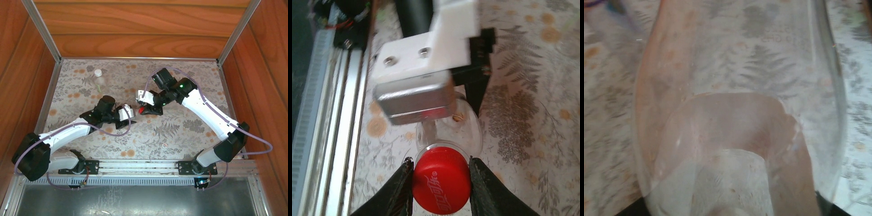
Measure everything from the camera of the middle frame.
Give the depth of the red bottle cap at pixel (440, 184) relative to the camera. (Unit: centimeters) 8.5 centimeters
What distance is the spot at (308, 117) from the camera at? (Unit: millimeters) 345 millimeters
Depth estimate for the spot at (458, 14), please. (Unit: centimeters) 7.1 centimeters
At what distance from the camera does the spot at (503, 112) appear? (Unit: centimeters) 33.9 centimeters
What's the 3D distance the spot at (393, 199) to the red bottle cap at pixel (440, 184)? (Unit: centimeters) 3.0 centimeters
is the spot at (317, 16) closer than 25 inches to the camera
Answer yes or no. yes
